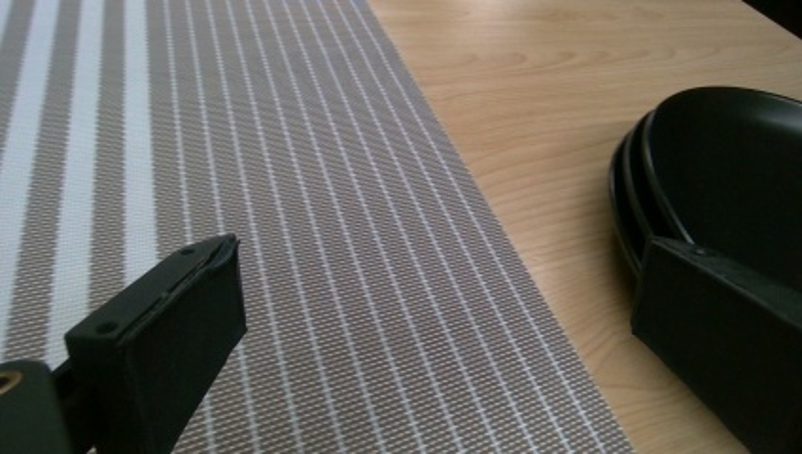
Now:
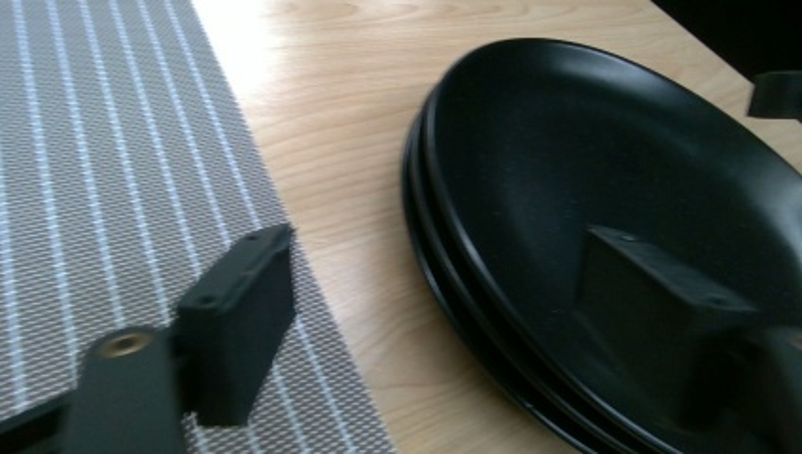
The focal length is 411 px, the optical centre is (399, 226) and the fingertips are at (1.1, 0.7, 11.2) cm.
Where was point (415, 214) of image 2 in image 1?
[630, 234]
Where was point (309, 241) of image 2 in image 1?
[527, 258]
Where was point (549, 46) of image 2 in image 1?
[746, 95]
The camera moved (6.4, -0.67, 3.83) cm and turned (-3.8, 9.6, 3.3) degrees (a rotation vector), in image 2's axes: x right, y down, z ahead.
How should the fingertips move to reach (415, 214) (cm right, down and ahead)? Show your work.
Same point in image 1: (630, 234)
Lens distortion: small
Without the rotation = (630, 234) rotated by (3.8, -9.6, -3.3) degrees = (546, 197)
Shift in x = 546 - 415 = 131 px
Pixels from centre = 546 - 399 = 147 px
Depth = (focal length * move right - pixels from centre * move ahead) / shift = (411 * 6.4 - 147 * 3.83) / 131 = (2630.4 - 563.01) / 131 = 2067.39 / 131 = 15.8 cm
Right of the camera = (x - centre x) * depth / focal length = (415 - 399) * 15.8 / 411 = 0.6 cm
Down from the camera = (y - centre y) * depth / focal length = (214 - 226) * 15.8 / 411 = -0.5 cm
From the fingertips = (right, down, depth) - fingertips = (0.6, -0.5, 15.8) - (1.1, 0.7, 11.2) = (-0.5, -1.2, 4.6) cm
Would the fingertips close on that exact spot? no
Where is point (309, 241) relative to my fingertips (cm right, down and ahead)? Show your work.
Same point in image 1: (527, 258)
Lens distortion: small
Without the rotation = (527, 258) rotated by (3.8, -9.6, -3.3) degrees = (455, 225)
Shift in x = 455 - 309 = 146 px
Pixels from centre = 455 - 399 = 56 px
Depth = (focal length * move right - pixels from centre * move ahead) / shift = (411 * 6.4 - 56 * 3.83) / 146 = (2630.4 - 214.48) / 146 = 2415.92 / 146 = 16.5 cm
Right of the camera = (x - centre x) * depth / focal length = (309 - 399) * 16.5 / 411 = -3.6 cm
Down from the camera = (y - centre y) * depth / focal length = (241 - 226) * 16.5 / 411 = 0.6 cm
From the fingertips = (right, down, depth) - fingertips = (-3.6, 0.6, 16.5) - (1.1, 0.7, 11.2) = (-4.7, -0.1, 5.3) cm
Would the fingertips close on that exact spot? no
